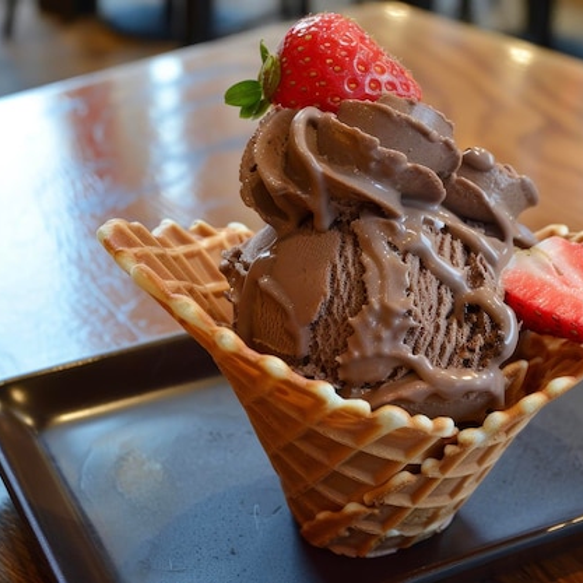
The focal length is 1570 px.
Not the pixel distance, the real one: how far is the chocolate ice cream scoop located at (379, 256) from the whole strawberry located at (322, 69)?
Options: 1.2 cm | 3.1 cm | 4.9 cm | 1.9 cm
4.9 cm

Not the pixel distance, the real one: how far is the waffle cone bowl located at (350, 438) from point (341, 225)?
Options: 47.6 cm | 5.6 cm | 23.4 cm | 11.5 cm
5.6 cm

Not the pixel distance, the real one: how far is point (339, 35) from point (346, 469)?
Options: 16.7 cm | 10.6 cm | 26.3 cm | 6.8 cm
10.6 cm

